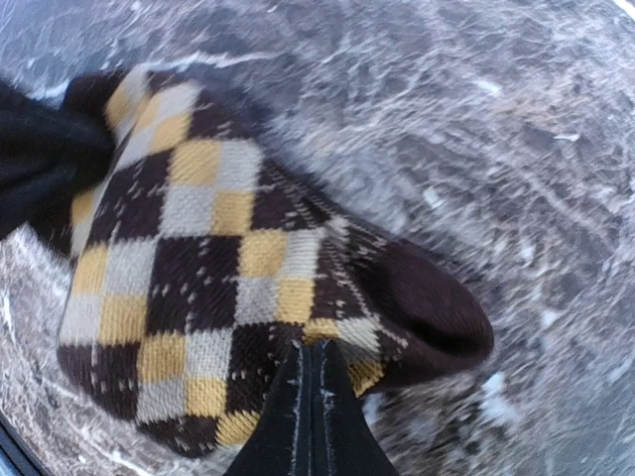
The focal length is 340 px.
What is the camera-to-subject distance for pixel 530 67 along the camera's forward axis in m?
0.08

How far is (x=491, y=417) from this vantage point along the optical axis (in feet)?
0.28

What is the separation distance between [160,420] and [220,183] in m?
0.07

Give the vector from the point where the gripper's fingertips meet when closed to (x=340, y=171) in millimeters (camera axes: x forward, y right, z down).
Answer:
(0, 9, -71)

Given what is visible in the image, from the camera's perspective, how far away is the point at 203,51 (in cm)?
10.5

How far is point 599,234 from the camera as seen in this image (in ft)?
0.25

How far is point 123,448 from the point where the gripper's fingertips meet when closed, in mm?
92

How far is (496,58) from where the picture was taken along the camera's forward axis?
0.275 feet

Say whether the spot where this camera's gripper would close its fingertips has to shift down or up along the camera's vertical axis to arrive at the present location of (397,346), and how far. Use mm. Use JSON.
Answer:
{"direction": "up", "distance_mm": 25}

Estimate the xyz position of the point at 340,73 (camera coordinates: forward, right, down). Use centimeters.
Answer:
(9.4, 1.0, -4.9)

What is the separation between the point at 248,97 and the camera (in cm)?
10.1

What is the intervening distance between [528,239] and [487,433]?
62 mm

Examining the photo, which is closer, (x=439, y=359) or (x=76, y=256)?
(x=439, y=359)

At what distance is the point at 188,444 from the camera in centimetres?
8.7

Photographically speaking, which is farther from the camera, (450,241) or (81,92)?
(81,92)

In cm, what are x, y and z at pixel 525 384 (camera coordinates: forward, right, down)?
(8.5, 6.8, 4.6)

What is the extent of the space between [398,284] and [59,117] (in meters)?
0.12

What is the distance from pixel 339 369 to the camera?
0.243 ft

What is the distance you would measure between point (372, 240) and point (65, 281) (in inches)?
5.00

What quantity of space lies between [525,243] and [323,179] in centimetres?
6.1

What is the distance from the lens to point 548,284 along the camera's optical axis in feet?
0.27

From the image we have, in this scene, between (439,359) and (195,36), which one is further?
(195,36)

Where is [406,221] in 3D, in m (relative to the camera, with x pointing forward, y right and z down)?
(0.090, 0.026, -0.004)

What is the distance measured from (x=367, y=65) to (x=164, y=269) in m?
0.09

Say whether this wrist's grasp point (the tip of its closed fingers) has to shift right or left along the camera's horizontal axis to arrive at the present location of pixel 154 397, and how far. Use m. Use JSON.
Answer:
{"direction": "left", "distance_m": 0.047}
